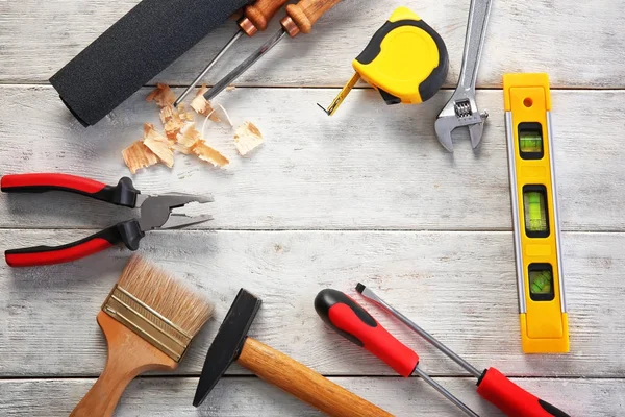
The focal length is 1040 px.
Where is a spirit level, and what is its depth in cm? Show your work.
Pixel: (534, 214)
Opposite edges: (524, 74), (547, 351)
Span in the image = √((547 − 524)² + (351 − 74)²) = 278 px
Physical span ≈ 23.3 cm
Depth = focal length × physical span / span in the image = 1040 × 23.3 / 278 = 87.2 cm
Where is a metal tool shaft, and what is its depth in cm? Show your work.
Pixel: (421, 333)
Opposite edges: (364, 289), (480, 375)
Span in the image = √((480 − 364)² + (375 − 289)²) = 144 px
Physical span ≈ 12.0 cm
Depth = focal length × physical span / span in the image = 1040 × 12.0 / 144 = 86.7 cm
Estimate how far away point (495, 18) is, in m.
0.889
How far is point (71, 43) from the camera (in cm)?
88.4
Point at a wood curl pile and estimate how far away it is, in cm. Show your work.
Pixel: (184, 133)
Opposite edges: (122, 151), (257, 128)
Span in the image = √((257 − 122)² + (151 − 128)²) = 137 px
Physical span ≈ 11.6 cm
Depth = focal length × physical span / span in the image = 1040 × 11.6 / 137 = 88.1 cm
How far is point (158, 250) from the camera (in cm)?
87.4
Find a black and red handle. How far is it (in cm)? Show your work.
Pixel: (77, 247)
Opposite edges: (6, 263), (143, 231)
Span in the image = √((143 − 6)² + (263 − 231)²) = 141 px
Physical span ≈ 11.3 cm
Depth = focal length × physical span / span in the image = 1040 × 11.3 / 141 = 83.3 cm
